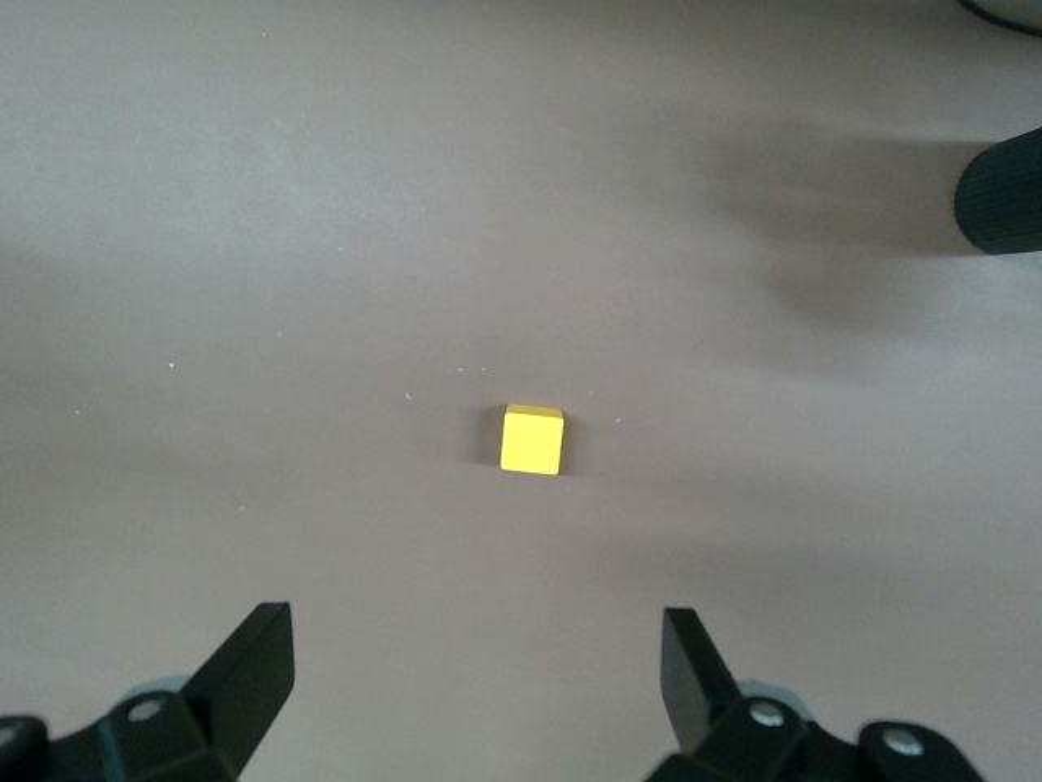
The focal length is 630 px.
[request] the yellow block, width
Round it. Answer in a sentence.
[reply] The span of the yellow block from edge to edge is 2 in.
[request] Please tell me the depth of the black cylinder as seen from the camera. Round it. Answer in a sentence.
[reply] The distance between the lens and the black cylinder is 19 in.
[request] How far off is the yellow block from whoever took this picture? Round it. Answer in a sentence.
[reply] The yellow block has a depth from the camera of 21 in.
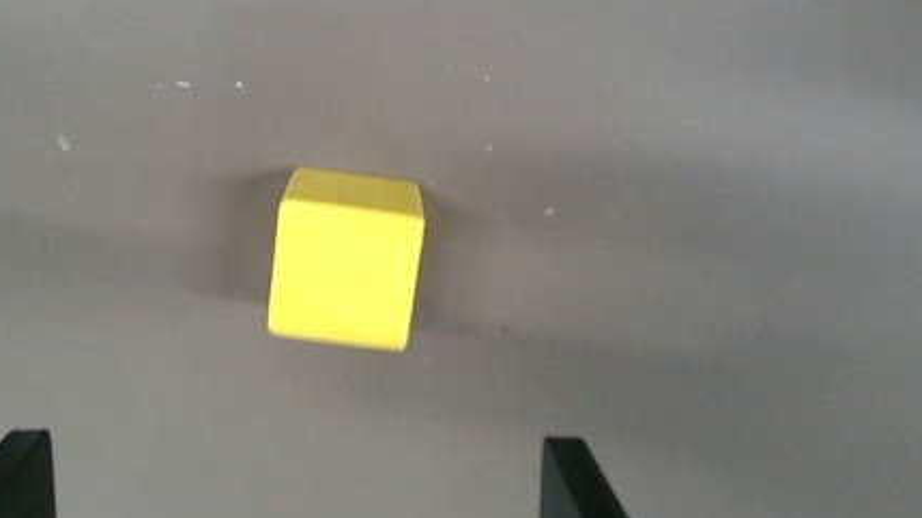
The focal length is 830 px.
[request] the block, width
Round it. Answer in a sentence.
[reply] The span of the block from edge to edge is 2 in.
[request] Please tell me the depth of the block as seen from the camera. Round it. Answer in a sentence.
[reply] The distance between the lens and the block is 11 in.
